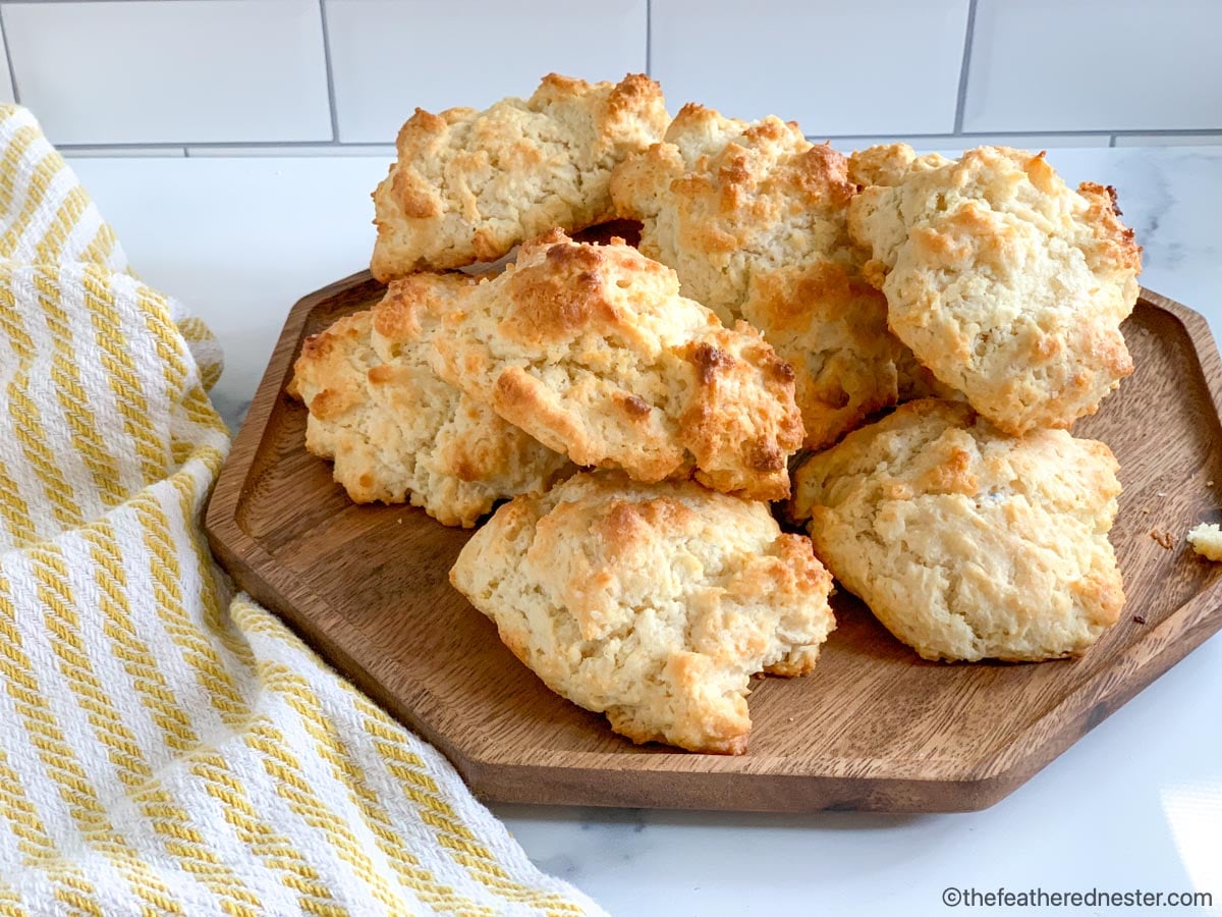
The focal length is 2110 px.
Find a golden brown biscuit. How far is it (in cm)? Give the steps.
Pixel: (648, 603)
Edges: (460, 555), (820, 643)
Size in pixels = √((820 - 460)² + (643 - 555)²) = 371 px
Physical size ≈ 8.0 cm
Depth = focal length × physical size / size in pixels = 2110 × 8.0 / 371 = 45.5 cm
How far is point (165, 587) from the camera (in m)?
0.50
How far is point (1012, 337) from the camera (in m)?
0.47
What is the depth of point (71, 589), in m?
0.49
